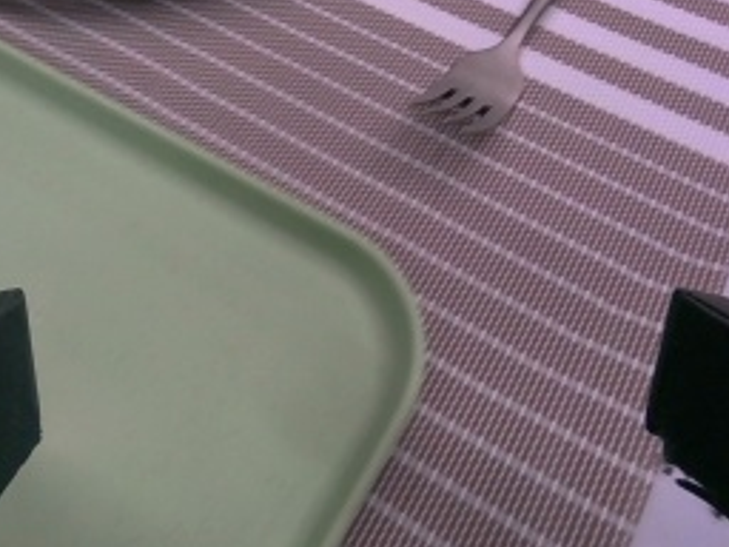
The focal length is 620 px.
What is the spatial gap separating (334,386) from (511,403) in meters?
0.044

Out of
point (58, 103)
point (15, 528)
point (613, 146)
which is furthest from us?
point (613, 146)

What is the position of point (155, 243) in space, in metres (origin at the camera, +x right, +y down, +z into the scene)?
(-0.056, -0.008, 0.161)

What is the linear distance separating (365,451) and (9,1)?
188 millimetres

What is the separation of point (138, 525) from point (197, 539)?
1.4 centimetres

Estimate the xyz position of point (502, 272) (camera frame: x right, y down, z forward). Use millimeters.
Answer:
(36, 0, 173)

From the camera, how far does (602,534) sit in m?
0.146

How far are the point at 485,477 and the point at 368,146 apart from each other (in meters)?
0.097

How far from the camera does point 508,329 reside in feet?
0.545

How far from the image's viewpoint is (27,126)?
17.3 cm

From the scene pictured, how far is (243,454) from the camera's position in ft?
0.465

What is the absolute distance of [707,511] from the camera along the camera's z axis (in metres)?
0.152

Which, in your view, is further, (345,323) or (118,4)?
(118,4)

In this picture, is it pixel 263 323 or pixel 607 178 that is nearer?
pixel 263 323

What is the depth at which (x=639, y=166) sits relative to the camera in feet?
0.635

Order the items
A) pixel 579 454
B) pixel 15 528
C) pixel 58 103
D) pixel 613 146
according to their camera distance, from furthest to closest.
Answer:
pixel 613 146 → pixel 58 103 → pixel 579 454 → pixel 15 528

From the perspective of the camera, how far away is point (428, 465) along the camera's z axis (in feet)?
0.486

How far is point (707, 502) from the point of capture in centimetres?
15.3

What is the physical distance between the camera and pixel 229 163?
0.536ft

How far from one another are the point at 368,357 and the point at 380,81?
0.092 metres

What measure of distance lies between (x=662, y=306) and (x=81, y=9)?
20.0cm

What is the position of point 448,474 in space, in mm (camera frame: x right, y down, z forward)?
(19, 47, 148)

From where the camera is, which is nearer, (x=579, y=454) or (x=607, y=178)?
(x=579, y=454)
